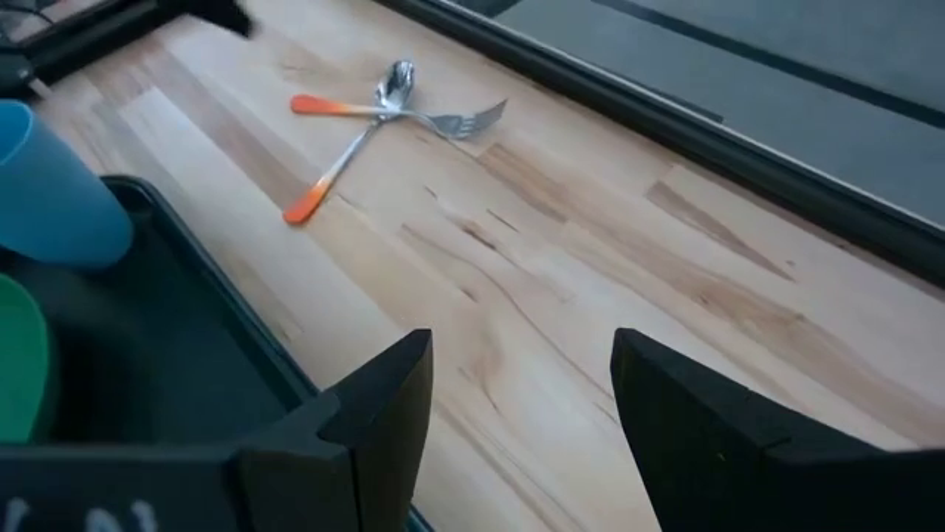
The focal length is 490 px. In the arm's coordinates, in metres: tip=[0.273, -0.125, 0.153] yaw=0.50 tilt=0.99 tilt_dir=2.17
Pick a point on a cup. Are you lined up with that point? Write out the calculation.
Cup: at (64, 216)
Spot straight below the gripper: (548, 498)
Gap right in the picture ≈ -0.294 m
Gap up in the picture ≈ 0.157 m
Picture right, in the arm's axes = (cos(yaw), sin(yaw)) = (cos(0.50), sin(0.50)) = (0.878, 0.479)
Picture up, in the arm's axes = (-sin(yaw), cos(yaw)) = (-0.479, 0.878)
Move = gap right × picture right + gap up × picture up = -0.294 × (0.878, 0.479) + 0.157 × (-0.479, 0.878) = (-0.333, -0.003) m
New position = tip + move = (0.273, -0.125) + (-0.333, -0.003) = (-0.060, -0.128) m
Length of the move = √((-0.333)² + (-0.003)²) = 0.333 m
Lined up (within 0.02 m)? 0.333 ≥ 0.02, so no
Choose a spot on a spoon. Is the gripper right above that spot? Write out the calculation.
Spoon: at (394, 87)
Spot straight below the gripper: (548, 498)
Gap right in the picture ≈ -0.104 m
Gap up in the picture ≈ 0.315 m
Picture right, in the arm's axes = (cos(yaw), sin(yaw)) = (cos(0.50), sin(0.50)) = (0.878, 0.479)
Picture up, in the arm's axes = (-sin(yaw), cos(yaw)) = (-0.479, 0.878)
Move = gap right × picture right + gap up × picture up = -0.104 × (0.878, 0.479) + 0.315 × (-0.479, 0.878) = (-0.242, 0.227) m
New position = tip + move = (0.273, -0.125) + (-0.242, 0.227) = (0.031, 0.102) m
Length of the move = √((-0.242)² + 0.227²) = 0.332 m
Lined up (within 0.02 m)? 0.332 ≥ 0.02, so no
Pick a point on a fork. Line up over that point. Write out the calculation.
Fork: at (454, 126)
Spot straight below the gripper: (548, 498)
Gap right in the picture ≈ -0.054 m
Gap up in the picture ≈ 0.274 m
Picture right, in the arm's axes = (cos(yaw), sin(yaw)) = (cos(0.50), sin(0.50)) = (0.878, 0.479)
Picture up, in the arm's axes = (-sin(yaw), cos(yaw)) = (-0.479, 0.878)
Move = gap right × picture right + gap up × picture up = -0.054 × (0.878, 0.479) + 0.274 × (-0.479, 0.878) = (-0.179, 0.215) m
New position = tip + move = (0.273, -0.125) + (-0.179, 0.215) = (0.094, 0.090) m
Length of the move = √((-0.179)² + 0.215²) = 0.280 m
Lined up before the move (within 0.02 m)? 0.280 ≥ 0.02, so no
